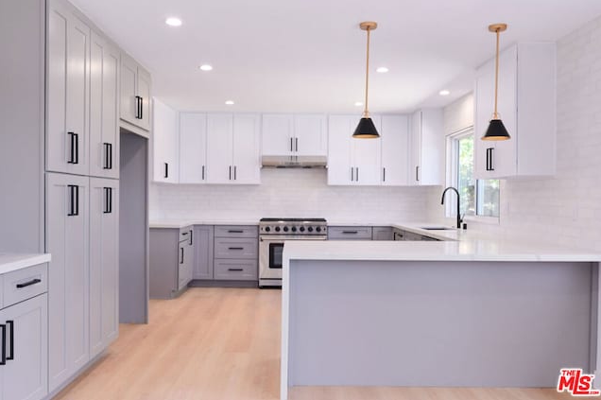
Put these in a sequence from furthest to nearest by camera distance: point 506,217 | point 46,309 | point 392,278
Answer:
1. point 506,217
2. point 392,278
3. point 46,309

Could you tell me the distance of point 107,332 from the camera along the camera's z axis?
3431 mm

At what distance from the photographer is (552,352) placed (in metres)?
2.99

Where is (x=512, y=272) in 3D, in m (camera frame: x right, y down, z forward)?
(1.39, 0.48, 2.98)

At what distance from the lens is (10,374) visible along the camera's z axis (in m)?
2.23

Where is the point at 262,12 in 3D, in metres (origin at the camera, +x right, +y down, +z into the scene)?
(-0.25, -1.21, 2.94)

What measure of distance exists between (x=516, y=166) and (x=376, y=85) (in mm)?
1803

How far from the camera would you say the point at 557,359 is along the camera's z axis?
2.99 metres

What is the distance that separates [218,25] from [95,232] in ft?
5.52

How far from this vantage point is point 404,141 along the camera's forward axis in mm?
6425

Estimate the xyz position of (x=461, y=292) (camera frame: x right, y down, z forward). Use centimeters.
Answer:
(106, 61, 299)

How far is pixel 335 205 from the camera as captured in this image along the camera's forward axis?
677 cm

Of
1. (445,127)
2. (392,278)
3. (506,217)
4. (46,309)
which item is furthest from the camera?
(445,127)

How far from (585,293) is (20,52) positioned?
147 inches

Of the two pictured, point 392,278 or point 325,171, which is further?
point 325,171

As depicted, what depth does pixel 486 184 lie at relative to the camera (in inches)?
190

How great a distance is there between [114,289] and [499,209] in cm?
349

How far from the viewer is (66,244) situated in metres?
2.78

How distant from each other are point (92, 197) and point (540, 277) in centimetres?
305

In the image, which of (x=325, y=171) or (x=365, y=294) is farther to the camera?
(x=325, y=171)

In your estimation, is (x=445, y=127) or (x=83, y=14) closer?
(x=83, y=14)

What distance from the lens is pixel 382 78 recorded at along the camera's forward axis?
448 cm

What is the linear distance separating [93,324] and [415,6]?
300 cm
